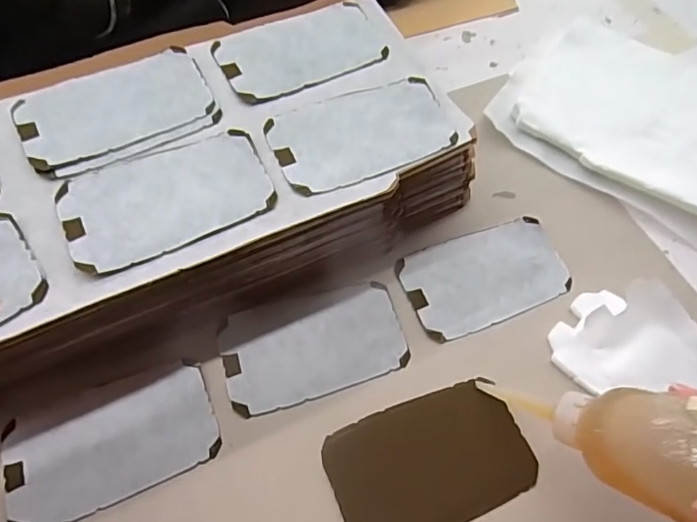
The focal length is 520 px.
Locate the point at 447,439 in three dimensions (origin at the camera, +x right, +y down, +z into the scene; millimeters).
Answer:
(61, 111, 326)

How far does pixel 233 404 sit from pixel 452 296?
16.7 centimetres

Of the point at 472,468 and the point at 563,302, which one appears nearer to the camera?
the point at 472,468

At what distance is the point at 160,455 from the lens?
31.5 centimetres

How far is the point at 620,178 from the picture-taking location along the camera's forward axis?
41.5 cm

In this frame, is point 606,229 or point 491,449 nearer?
point 491,449

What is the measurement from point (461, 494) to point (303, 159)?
0.229 metres

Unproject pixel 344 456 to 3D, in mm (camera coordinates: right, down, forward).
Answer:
(-3, 119, 319)

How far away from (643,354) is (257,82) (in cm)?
32.3

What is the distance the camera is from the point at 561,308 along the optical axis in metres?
0.376

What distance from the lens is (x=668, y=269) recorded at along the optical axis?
39.6 cm

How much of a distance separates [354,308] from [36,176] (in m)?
0.218

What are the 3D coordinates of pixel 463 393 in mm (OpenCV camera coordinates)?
(75, 86, 340)

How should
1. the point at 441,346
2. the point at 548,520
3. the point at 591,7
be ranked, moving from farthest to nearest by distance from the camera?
the point at 591,7 → the point at 441,346 → the point at 548,520

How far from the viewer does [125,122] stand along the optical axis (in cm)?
34.6

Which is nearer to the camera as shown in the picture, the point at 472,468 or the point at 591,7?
the point at 472,468

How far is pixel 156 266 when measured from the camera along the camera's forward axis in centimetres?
29.8

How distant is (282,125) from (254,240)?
0.092 meters

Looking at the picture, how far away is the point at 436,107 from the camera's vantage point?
36.5 centimetres

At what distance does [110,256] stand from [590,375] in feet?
1.019

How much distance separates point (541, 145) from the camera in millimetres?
440

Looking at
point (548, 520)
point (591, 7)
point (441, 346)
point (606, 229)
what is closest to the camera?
point (548, 520)

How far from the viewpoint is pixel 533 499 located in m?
0.312
